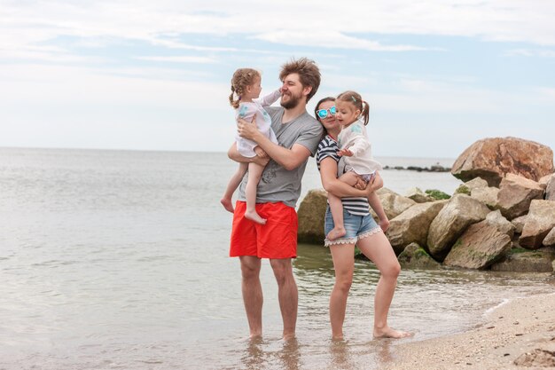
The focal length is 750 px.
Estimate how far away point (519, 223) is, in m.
12.48
